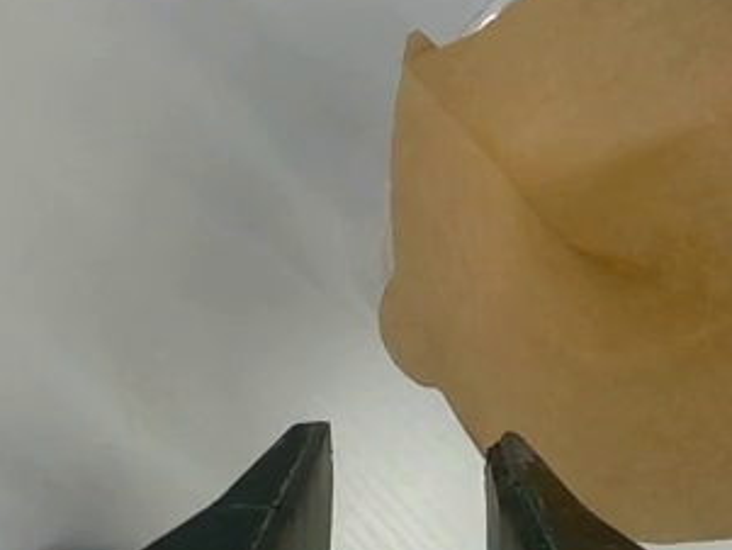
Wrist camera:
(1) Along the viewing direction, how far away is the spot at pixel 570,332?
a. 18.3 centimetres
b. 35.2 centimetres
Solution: a. 18.3 centimetres
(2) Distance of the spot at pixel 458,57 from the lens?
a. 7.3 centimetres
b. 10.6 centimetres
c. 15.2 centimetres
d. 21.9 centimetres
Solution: c. 15.2 centimetres
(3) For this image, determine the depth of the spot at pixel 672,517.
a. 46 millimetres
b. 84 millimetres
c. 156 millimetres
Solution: c. 156 millimetres
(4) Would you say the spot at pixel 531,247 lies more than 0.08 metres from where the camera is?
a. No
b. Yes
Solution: b. Yes
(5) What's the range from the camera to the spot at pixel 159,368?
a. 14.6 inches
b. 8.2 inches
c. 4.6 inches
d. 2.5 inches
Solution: a. 14.6 inches
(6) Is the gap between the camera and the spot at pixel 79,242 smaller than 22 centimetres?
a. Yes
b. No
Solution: b. No
